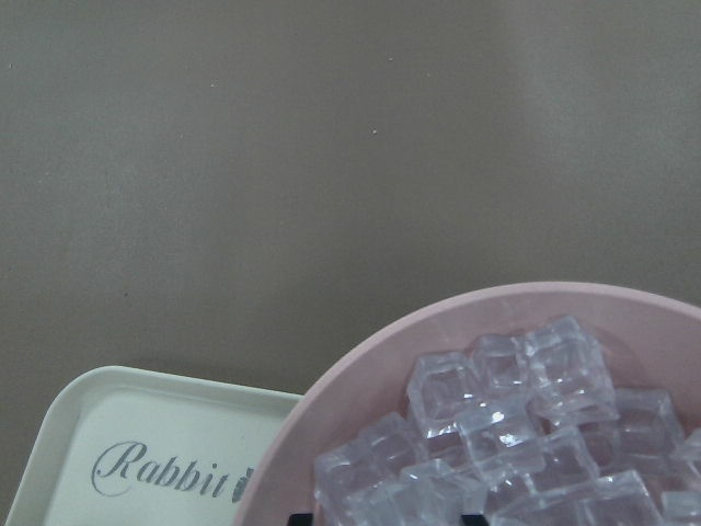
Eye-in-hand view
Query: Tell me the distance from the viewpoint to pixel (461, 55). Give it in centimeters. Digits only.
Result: 32.9
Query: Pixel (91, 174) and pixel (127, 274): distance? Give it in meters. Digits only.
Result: 0.084
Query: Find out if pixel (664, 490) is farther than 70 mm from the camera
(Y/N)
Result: Y
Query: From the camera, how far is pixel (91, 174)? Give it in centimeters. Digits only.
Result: 34.3
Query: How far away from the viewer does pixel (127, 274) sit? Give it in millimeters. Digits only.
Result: 309
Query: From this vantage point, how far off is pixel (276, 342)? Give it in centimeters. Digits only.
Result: 27.8
